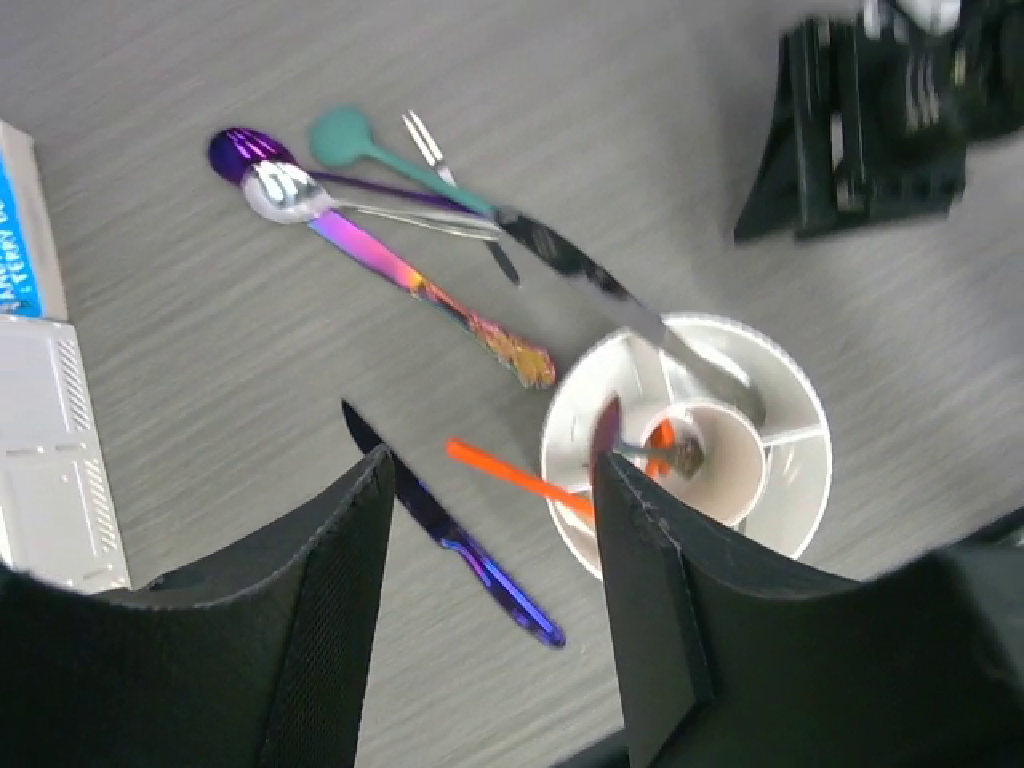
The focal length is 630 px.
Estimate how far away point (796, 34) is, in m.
0.31
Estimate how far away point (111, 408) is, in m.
0.42
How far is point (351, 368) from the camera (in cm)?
41.8
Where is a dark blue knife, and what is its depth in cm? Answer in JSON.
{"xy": [413, 496], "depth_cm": 41.4}
